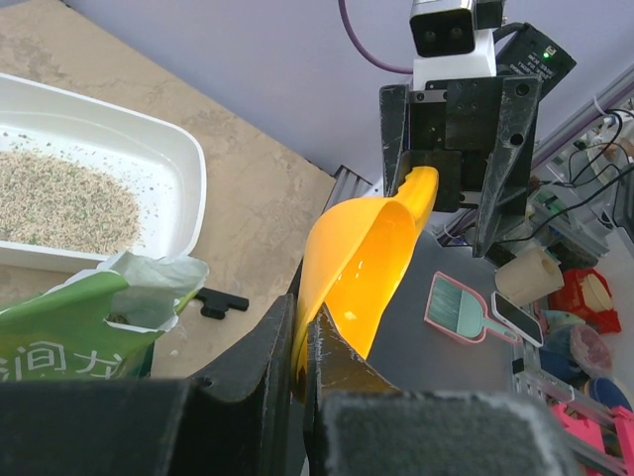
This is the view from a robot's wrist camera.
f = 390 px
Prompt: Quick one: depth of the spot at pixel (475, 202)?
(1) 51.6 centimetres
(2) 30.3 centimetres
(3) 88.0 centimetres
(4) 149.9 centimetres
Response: (2) 30.3 centimetres

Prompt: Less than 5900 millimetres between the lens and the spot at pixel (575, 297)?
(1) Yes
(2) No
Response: (1) Yes

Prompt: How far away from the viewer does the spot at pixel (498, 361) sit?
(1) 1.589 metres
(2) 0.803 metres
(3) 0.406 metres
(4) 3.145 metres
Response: (2) 0.803 metres

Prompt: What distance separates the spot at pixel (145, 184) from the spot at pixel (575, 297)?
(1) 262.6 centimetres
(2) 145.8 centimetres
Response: (1) 262.6 centimetres

